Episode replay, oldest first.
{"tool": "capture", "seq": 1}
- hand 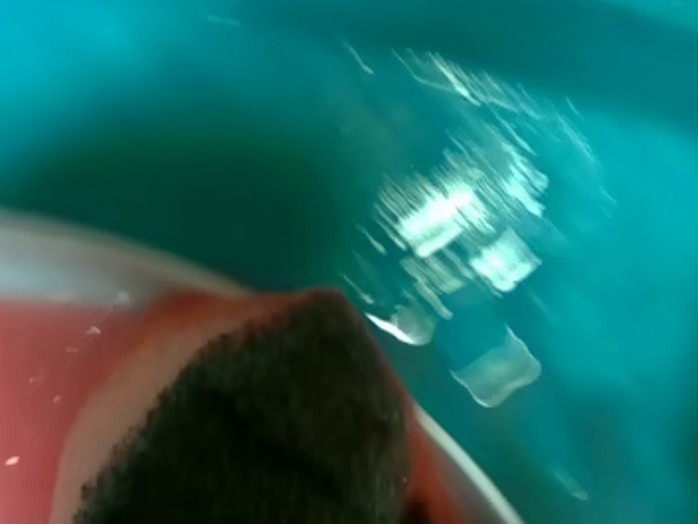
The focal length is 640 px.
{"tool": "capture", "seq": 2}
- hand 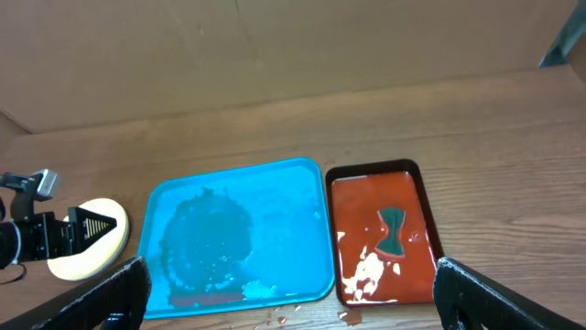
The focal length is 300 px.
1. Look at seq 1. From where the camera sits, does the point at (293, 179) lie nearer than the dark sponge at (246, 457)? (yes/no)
no
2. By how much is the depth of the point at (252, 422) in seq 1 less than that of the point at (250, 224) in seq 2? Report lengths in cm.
55.8 cm
